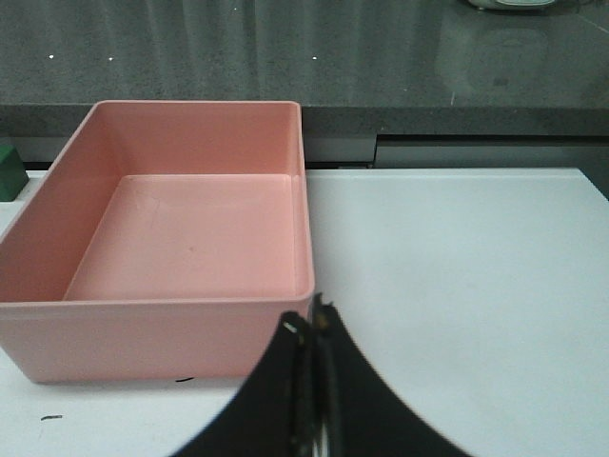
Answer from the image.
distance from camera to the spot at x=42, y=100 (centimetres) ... 56.9
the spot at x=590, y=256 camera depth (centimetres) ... 51.1
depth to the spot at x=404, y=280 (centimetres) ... 47.8
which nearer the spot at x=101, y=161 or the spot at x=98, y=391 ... spot at x=98, y=391
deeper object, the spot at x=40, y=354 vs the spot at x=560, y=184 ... spot at x=560, y=184
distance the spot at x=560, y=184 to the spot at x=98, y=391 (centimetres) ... 58.6
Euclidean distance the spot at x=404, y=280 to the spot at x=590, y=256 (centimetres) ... 21.1
